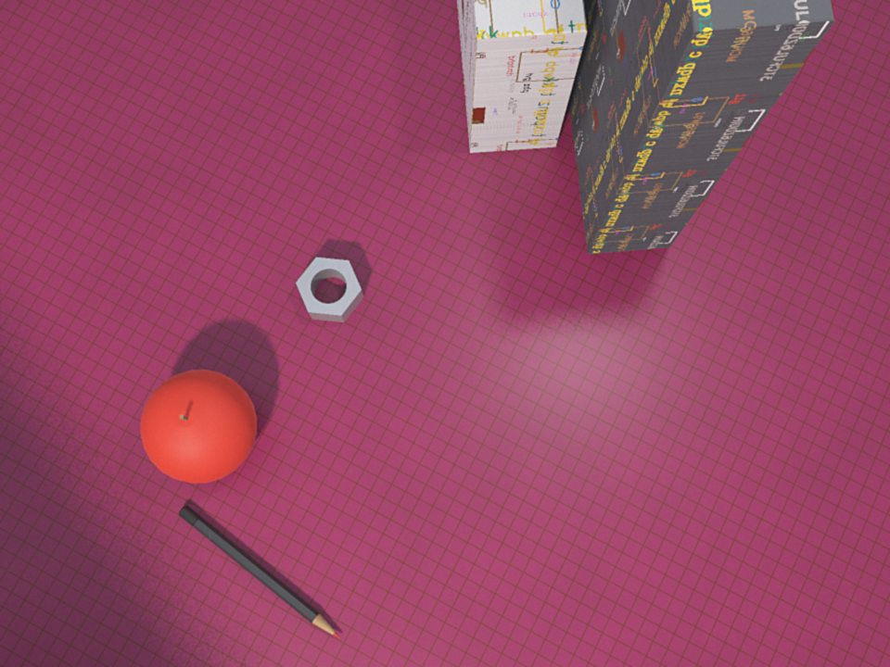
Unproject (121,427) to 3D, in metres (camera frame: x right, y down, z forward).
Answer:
(-0.217, 0.063, 0.658)

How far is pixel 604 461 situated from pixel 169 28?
0.45 meters

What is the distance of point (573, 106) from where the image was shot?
69.2cm

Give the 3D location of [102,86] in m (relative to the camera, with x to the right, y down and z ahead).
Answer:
(-0.249, -0.180, 0.713)

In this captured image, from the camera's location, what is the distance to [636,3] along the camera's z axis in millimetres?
484

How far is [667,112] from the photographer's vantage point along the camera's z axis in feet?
1.53

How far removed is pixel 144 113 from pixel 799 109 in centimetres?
47.4

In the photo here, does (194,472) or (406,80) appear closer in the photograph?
(194,472)

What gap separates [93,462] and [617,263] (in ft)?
1.25

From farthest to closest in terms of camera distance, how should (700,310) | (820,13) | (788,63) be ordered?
(700,310), (788,63), (820,13)

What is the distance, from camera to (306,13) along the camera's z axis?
0.73 meters

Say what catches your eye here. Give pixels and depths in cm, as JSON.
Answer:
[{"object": "box", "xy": [675, 104], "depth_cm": 45.8}]

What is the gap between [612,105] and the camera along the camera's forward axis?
22.07 inches

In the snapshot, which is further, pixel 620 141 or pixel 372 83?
pixel 372 83

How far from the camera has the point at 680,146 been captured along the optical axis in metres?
0.51

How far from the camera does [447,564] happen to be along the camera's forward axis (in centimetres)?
63.9

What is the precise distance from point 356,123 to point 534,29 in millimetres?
197

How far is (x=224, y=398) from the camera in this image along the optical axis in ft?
1.98
